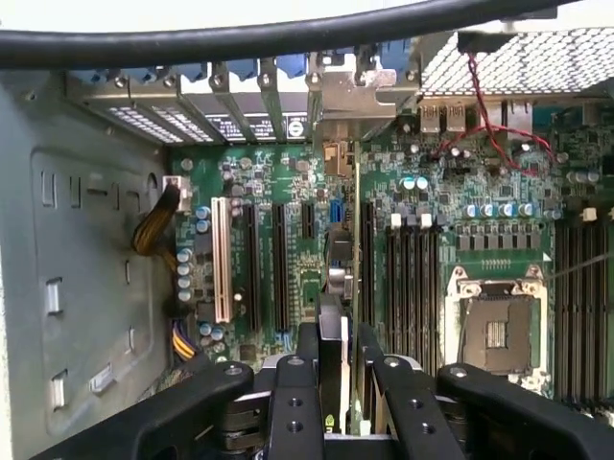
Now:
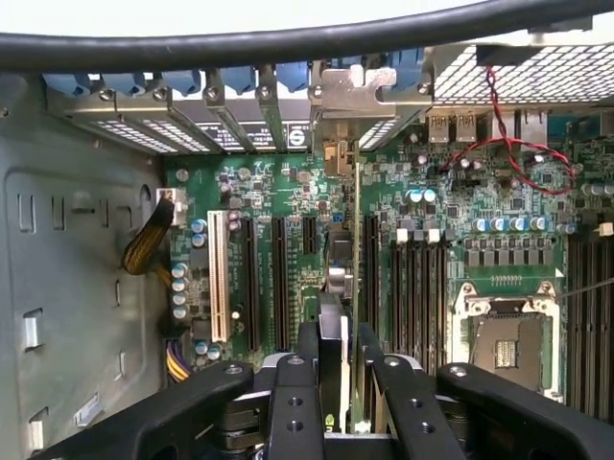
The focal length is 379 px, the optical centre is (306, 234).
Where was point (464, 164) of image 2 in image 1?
[455, 153]
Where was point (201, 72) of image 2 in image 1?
[206, 62]
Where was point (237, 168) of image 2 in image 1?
[239, 158]
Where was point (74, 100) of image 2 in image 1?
[92, 86]
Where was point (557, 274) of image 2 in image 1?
[545, 258]
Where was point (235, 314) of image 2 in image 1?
[237, 296]
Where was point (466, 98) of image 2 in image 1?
[455, 88]
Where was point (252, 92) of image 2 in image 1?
[254, 79]
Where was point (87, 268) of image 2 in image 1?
[101, 246]
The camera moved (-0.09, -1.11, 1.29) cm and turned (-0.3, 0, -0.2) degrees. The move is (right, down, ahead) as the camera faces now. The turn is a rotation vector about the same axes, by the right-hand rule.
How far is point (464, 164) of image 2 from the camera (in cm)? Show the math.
In image 1: (455, 153)
Lens distortion: small
Corrected for the turn = (455, 153) rotated by (0.3, 0, 0.2) degrees = (455, 151)
Shift in y = 151 - 164 = -13 px
Pixels from centre = 151 - 234 = -83 px
Depth = (focal length · move down - pixels from centre · move ahead) / shift = (379 · (-1.11) - (-83) · 1.29) / (-13) = (-420.69 - (-107.07)) / (-13) = -313.62 / (-13) = 24.1 cm
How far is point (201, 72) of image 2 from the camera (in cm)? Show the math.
In image 1: (206, 62)
Lens distortion: small
Corrected for the turn = (206, 62) rotated by (0.3, 0, 0.2) degrees = (206, 59)
Shift in y = 59 - 72 = -13 px
Pixels from centre = 59 - 234 = -175 px
Depth = (focal length · move down - pixels from centre · move ahead) / shift = (379 · (-1.11) - (-175) · 1.29) / (-13) = (-420.69 - (-225.75)) / (-13) = -194.94 / (-13) = 15.0 cm
